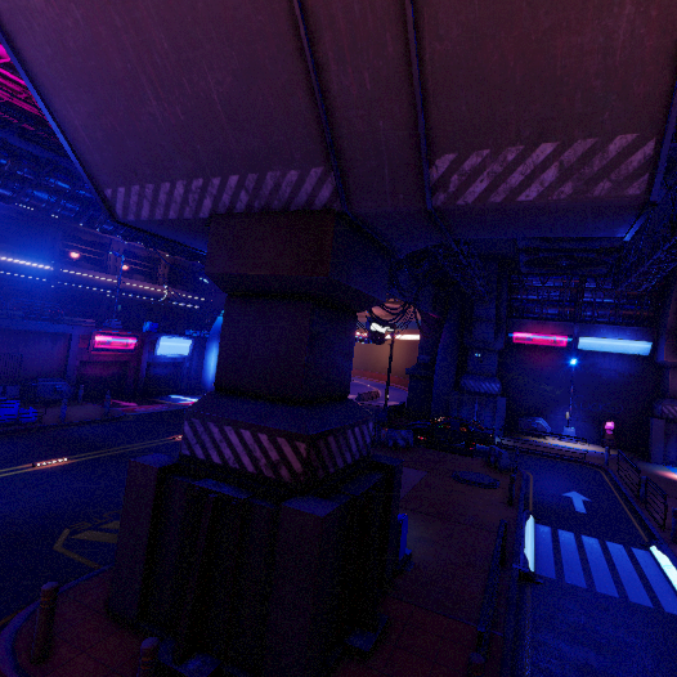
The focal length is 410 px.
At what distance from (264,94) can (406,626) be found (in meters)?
9.64

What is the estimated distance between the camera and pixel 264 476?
7.14 metres

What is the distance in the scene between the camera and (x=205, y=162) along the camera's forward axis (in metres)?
7.31

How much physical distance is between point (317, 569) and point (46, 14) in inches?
376

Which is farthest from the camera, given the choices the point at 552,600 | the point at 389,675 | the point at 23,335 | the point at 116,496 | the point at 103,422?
the point at 23,335

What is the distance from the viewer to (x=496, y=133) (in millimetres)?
5153

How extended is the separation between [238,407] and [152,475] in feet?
6.06

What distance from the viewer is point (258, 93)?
19.9 feet

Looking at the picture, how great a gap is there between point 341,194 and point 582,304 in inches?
1176

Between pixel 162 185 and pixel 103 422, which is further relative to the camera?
pixel 103 422

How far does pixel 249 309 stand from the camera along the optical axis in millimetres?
8021

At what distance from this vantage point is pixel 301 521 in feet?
20.3

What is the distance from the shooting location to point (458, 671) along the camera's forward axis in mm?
7048

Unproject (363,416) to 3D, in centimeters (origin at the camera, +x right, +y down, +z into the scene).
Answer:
(57, 167, 901)

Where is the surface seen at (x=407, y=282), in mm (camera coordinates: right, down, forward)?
(4030, -3282, 23535)

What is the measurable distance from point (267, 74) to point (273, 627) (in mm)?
8036

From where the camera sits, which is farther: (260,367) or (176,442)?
(176,442)

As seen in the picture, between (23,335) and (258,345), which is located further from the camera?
(23,335)

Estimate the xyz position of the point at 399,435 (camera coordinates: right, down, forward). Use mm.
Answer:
(3446, 5338, 22998)

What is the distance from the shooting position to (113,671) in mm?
6529

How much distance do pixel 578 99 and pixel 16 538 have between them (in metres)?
14.1

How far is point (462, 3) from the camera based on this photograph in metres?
4.41

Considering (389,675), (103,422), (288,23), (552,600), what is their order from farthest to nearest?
(103,422) → (552,600) → (389,675) → (288,23)
